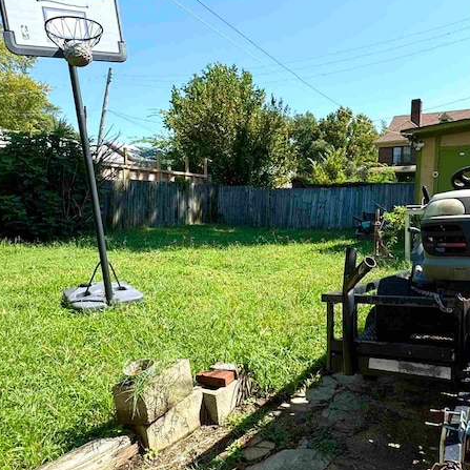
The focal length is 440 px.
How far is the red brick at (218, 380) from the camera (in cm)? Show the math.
Edges: (195, 378), (235, 378)
Real size ≈ 22.8 cm
Apparent size = 235 − 195 = 40 px
Depth = focal length × real size ÷ apparent size = 440 × 22.8 ÷ 40 = 250.8 cm
